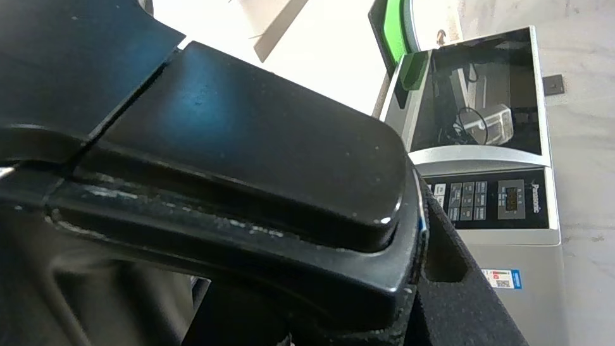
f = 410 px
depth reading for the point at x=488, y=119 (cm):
61.5
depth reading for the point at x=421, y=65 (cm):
83.8
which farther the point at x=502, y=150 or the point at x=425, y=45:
point at x=425, y=45
